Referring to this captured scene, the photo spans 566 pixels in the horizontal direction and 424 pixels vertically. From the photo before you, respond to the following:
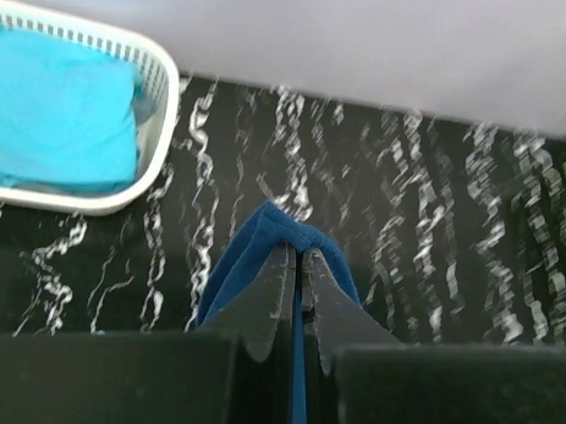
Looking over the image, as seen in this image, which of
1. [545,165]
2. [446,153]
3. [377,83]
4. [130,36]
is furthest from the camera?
[545,165]

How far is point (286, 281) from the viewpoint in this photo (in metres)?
0.107

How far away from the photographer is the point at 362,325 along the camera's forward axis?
3.32 inches

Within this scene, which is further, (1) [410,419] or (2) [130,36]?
(2) [130,36]

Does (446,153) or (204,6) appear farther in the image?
(446,153)

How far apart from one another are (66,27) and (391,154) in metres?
0.485

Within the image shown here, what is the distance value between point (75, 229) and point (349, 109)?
0.436 meters

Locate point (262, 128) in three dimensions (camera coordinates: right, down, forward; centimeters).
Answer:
(-3.0, -12.2, 69.8)

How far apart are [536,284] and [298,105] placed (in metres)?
0.461

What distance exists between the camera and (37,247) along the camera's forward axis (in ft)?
1.832

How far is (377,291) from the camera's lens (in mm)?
649

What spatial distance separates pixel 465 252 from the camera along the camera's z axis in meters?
0.710

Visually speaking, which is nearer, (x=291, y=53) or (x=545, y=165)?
(x=291, y=53)

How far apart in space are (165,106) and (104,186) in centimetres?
12.1

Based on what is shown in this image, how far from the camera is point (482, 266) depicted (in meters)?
0.708

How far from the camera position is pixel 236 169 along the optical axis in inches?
26.11

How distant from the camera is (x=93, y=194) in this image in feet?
1.813

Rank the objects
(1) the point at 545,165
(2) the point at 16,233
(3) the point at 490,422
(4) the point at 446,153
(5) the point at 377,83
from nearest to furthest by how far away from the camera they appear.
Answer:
1. (3) the point at 490,422
2. (2) the point at 16,233
3. (5) the point at 377,83
4. (4) the point at 446,153
5. (1) the point at 545,165

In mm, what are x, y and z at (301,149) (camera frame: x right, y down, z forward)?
(28, -92, 703)

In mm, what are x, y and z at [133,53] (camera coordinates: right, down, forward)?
(-190, -203, 609)

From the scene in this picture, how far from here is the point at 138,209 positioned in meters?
0.606

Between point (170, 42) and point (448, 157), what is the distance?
466mm

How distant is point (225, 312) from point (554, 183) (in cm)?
87.9
